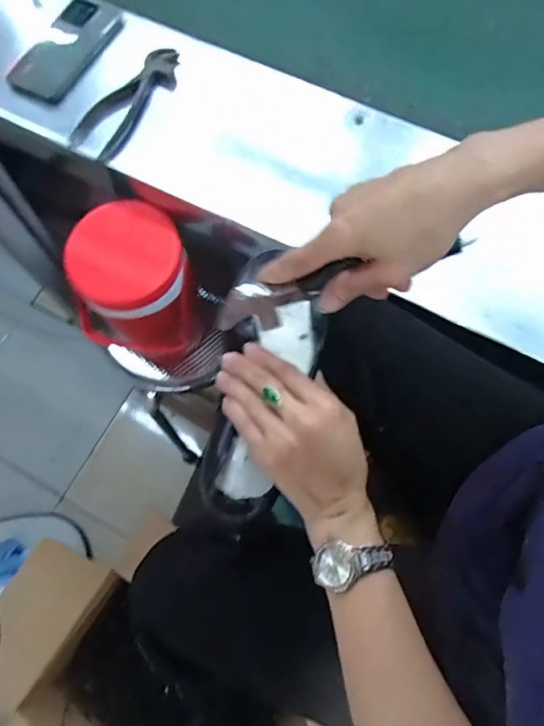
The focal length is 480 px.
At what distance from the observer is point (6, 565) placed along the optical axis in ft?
3.554

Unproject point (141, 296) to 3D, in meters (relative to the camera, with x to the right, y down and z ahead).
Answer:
(-0.157, -0.080, 0.572)

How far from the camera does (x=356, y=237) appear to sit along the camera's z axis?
0.291 m

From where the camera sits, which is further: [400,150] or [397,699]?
[400,150]

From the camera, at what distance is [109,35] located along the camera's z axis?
64.6 cm

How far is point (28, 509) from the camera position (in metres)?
1.184

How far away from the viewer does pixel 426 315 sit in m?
0.526

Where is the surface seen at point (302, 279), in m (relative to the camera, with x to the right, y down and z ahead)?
(0.022, -0.058, 0.335)

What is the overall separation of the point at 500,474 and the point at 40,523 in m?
1.100

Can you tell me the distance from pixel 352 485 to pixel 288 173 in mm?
412

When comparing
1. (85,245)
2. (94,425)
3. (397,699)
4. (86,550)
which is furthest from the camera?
(94,425)

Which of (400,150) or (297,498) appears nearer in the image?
(297,498)

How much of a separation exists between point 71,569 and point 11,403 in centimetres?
64.3

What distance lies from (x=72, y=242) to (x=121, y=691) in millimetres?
918

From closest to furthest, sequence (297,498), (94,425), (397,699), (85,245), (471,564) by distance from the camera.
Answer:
(397,699)
(297,498)
(471,564)
(85,245)
(94,425)

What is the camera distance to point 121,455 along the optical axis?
1.271 metres

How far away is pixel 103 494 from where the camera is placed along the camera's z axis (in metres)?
1.232

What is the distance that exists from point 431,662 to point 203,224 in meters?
0.519

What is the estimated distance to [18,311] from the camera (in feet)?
4.672

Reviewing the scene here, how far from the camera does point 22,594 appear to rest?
79.9cm

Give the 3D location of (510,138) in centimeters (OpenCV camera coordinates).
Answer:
(13.3, -12.5, 26.5)

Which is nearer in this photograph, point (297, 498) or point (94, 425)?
point (297, 498)

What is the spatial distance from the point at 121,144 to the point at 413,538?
593mm
